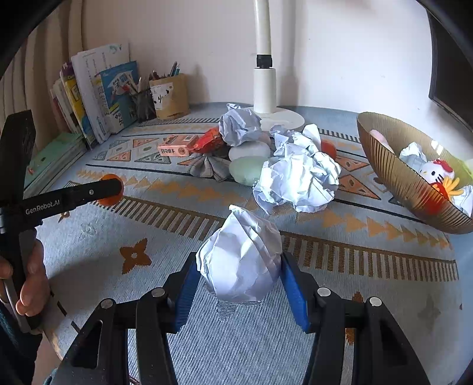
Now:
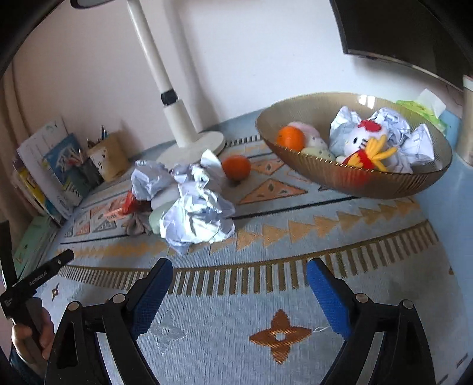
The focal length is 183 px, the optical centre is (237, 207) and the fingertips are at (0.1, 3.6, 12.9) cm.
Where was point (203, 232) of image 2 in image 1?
[318, 196]
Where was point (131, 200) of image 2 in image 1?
[212, 138]
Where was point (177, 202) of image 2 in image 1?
[288, 158]
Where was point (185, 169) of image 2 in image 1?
[284, 132]
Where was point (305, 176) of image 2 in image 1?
[385, 184]
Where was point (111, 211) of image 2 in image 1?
[169, 145]
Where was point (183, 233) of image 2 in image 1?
[286, 190]
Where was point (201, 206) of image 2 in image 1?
[322, 171]
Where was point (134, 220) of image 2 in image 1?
[203, 162]
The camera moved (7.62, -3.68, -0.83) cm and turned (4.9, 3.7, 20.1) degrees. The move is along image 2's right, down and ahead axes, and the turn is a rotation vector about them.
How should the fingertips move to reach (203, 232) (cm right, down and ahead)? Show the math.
Same point in image 1: (318, 196)
Lens distortion: small
Without the rotation = (318, 196) rotated by (-4.9, -3.7, -20.1) degrees = (298, 187)
Parallax in x = 298 - 203 = 95 px
Pixels from centre = 298 - 237 = 61 px
Depth = (focal length * move right - pixels from centre * move ahead) / parallax = (183 * 7.62 - 61 * (-0.83)) / 95 = (1394.46 - (-50.63)) / 95 = 1445.09 / 95 = 15.2 cm
Right of the camera = (x - centre x) * depth / focal length = (203 - 237) * 15.2 / 183 = -2.8 cm
Down from the camera = (y - centre y) * depth / focal length = (232 - 207) * 15.2 / 183 = 2.1 cm
Offset = (right, down, depth) - fingertips = (-2.8, 2.1, 15.2) - (0.1, 3.6, 12.9) = (-2.9, -1.5, 2.3) cm
Between the fingers? no
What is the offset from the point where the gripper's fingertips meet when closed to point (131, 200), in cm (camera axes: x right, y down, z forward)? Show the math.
Same point in image 1: (212, 138)
Lens distortion: too large to triangulate
Depth ≈ 21.5 cm
Right of the camera ≈ -14.2 cm
Down from the camera ≈ -1.0 cm
Offset = (right, down, depth) - fingertips = (-14.2, -1.0, 21.5) - (0.1, 3.6, 12.9) = (-14.3, -4.6, 8.6) cm
Between the fingers? no
